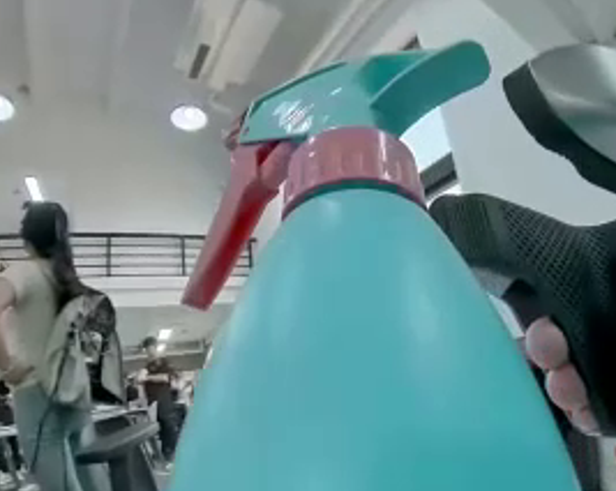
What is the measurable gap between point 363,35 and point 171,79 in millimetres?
2906

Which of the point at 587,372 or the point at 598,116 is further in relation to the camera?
the point at 587,372

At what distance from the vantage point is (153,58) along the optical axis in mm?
5021

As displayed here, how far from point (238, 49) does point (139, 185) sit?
8.683 ft

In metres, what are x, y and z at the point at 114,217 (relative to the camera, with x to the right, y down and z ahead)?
(-3.079, -0.549, 5.556)

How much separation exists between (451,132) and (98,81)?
5149mm

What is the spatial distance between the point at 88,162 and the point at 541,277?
22.007ft

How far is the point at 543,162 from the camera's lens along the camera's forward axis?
2218 mm

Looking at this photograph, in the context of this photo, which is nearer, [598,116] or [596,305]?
[598,116]

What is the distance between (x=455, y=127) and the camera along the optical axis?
296.4 centimetres

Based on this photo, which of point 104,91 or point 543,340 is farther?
point 104,91

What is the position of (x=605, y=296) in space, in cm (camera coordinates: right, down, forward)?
(10.8, 1.2, 9.9)

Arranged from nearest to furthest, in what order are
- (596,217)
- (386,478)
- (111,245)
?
(386,478), (596,217), (111,245)

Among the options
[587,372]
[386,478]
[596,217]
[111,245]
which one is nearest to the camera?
[386,478]

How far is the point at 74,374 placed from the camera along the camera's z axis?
100.7 cm

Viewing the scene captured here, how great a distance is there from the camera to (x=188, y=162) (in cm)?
629.4

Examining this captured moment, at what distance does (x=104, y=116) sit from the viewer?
5.765m

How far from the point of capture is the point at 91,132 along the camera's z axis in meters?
5.650

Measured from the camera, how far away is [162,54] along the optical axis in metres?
4.978

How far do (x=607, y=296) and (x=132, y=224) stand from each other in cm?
628.9

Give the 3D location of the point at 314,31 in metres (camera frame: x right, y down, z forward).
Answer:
(0.005, -2.981, 4.784)

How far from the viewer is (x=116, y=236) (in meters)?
5.492

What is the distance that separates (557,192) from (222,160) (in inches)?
223.47
